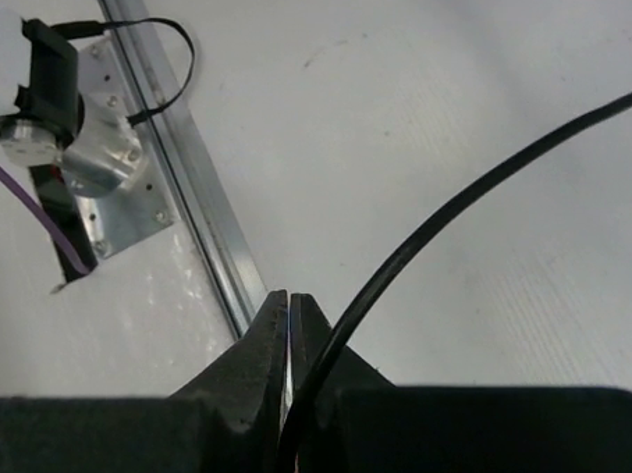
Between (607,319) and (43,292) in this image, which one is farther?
(43,292)

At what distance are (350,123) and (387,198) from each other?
2.83 inches

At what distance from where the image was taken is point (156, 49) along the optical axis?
503 mm

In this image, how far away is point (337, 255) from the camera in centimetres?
44.7

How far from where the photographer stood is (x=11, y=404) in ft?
0.111

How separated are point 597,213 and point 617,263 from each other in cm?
3.9

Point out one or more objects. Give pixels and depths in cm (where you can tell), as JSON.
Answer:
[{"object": "cable", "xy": [507, 171]}, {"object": "metal rail", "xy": [188, 171], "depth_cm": 48.0}]

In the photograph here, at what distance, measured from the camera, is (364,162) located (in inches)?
17.84

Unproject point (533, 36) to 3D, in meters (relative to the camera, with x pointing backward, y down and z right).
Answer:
(-0.440, -0.161, 0.176)

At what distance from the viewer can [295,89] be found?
47.2 cm

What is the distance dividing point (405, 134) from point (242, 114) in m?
0.143

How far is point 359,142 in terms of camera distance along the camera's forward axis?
45.5 centimetres

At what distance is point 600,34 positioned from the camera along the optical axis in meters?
0.431

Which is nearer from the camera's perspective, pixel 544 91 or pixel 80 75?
pixel 544 91

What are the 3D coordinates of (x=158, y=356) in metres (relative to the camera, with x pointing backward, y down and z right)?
(-0.457, 0.101, -0.133)

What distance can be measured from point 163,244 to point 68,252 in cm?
7.7

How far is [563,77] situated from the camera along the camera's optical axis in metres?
0.432

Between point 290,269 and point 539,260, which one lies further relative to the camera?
point 290,269
